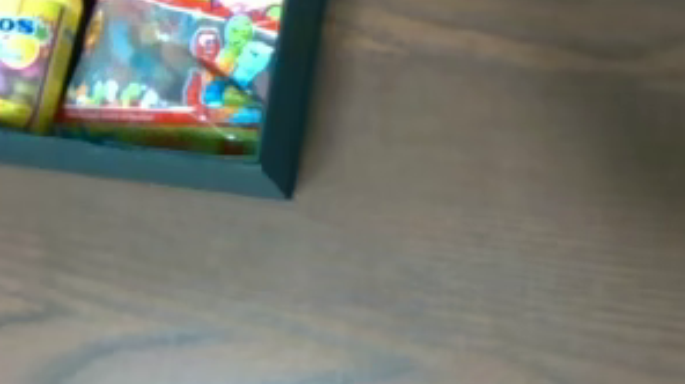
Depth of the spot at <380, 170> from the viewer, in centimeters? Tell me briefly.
About 43.7 cm.
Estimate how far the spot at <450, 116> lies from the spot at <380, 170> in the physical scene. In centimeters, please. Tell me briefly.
That's roughly 5.2 cm.
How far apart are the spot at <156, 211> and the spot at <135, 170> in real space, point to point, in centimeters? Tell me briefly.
Best guess: 3.8 cm.
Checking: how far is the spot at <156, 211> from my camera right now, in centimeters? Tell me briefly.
I'd estimate 44.5 cm.
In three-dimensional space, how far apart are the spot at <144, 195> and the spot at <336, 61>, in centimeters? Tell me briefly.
The distance is about 13.8 cm.
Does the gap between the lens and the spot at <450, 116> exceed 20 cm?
Yes.
